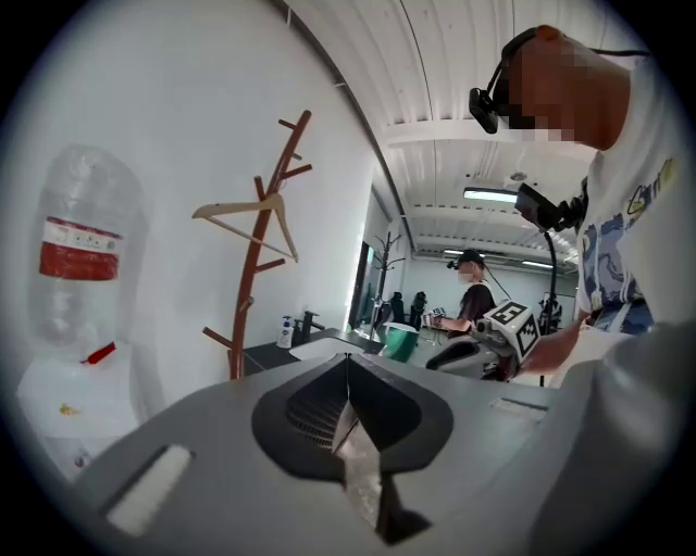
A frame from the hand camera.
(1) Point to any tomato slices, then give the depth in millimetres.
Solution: The camera can't see the tomato slices from here.
